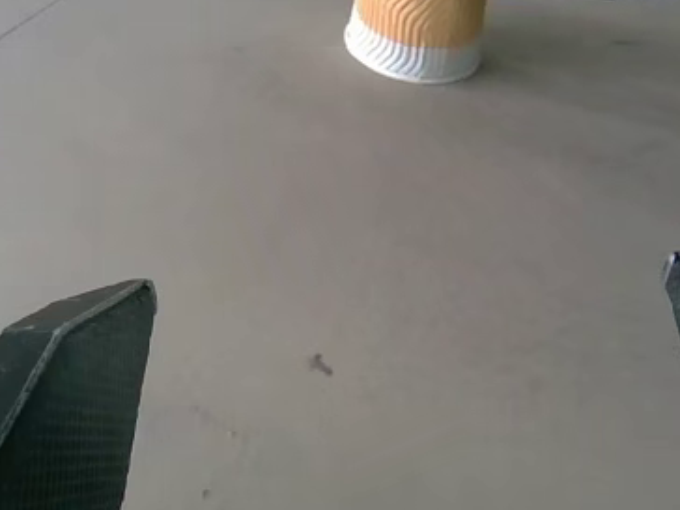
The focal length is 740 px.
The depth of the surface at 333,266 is 10.5 inches.
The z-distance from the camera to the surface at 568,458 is 8.6 inches.
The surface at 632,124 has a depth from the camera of 14.1 inches.
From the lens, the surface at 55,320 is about 3.1 inches away.
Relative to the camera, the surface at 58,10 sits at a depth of 14.6 inches.
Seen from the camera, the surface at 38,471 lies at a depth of 2.6 inches.
